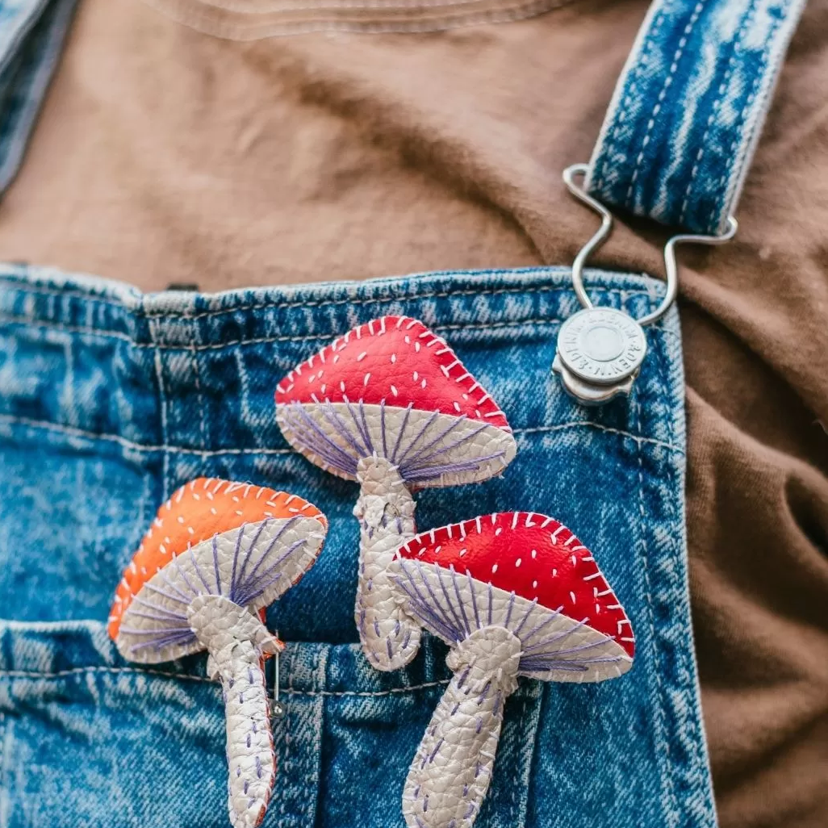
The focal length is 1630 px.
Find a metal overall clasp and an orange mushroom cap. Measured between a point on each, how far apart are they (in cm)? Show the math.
Metal overall clasp: pixel (610, 330), depth ≈ 38.9 cm
Orange mushroom cap: pixel (198, 527), depth ≈ 37.6 cm
Difference in the image plane ≈ 10.8 cm
Depth difference = 38.9 − 37.6 = 1.3 cm
Straight-line distance = √(difference in the image plane² + depth difference²) = √(10.8² + 1.3²) = 10.9 cm
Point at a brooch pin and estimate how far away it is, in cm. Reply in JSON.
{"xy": [391, 449], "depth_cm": 37.5}
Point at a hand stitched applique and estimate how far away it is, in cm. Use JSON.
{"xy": [220, 608], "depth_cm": 37.6}
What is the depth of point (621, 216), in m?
0.41
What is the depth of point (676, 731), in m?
0.38
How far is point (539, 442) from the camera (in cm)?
39.0
